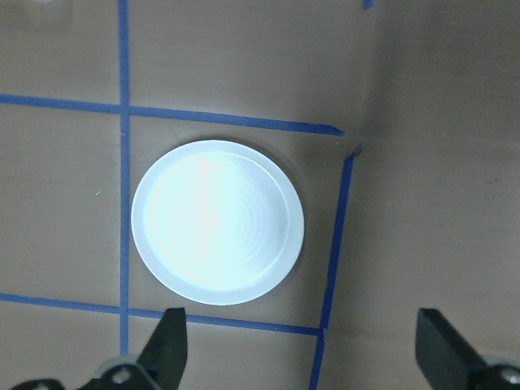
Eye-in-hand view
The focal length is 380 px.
| the plate located at [217, 213] breadth | 18.5 centimeters |
